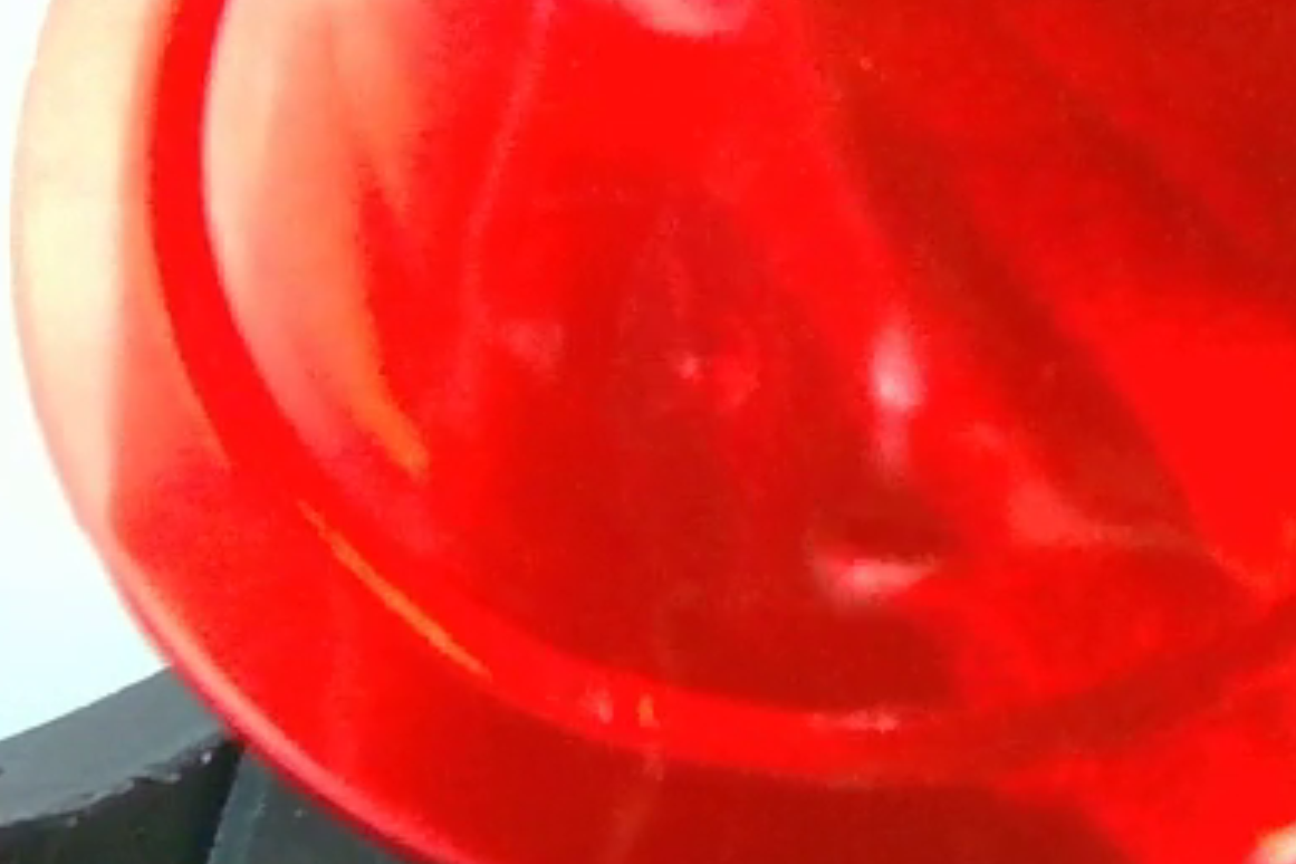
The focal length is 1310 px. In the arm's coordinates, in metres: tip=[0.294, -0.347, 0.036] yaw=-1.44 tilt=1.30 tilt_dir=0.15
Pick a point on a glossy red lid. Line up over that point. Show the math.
Glossy red lid: pixel (862, 195)
Where the gripper would land: (839, 535)
Gap right in the image ≈ 0.008 m
Gap up in the image ≈ -0.016 m, after correcting for the viewing angle (in raw pixels, the point is above the landing spot)
Image right, in the arm's axes = (cos(yaw), sin(yaw)) = (cos(-1.44), sin(-1.44)) = (0.130, -0.991)
Image up, in the arm's axes = (-sin(yaw), cos(yaw)) = (0.991, 0.130)
Move = gap right × image right + gap up × image up = 0.008 × (0.130, -0.991) + (-0.016) × (0.991, 0.130) = (-0.015, -0.010) m
Goal = tip + move = (0.294, -0.347) + (-0.015, -0.010) = (0.279, -0.357) m
Distance to move = √((-0.015)² + (-0.010)²) = 0.018 m
Lined up before the move (within 0.02 m)? 0.018 < 0.02, so yes
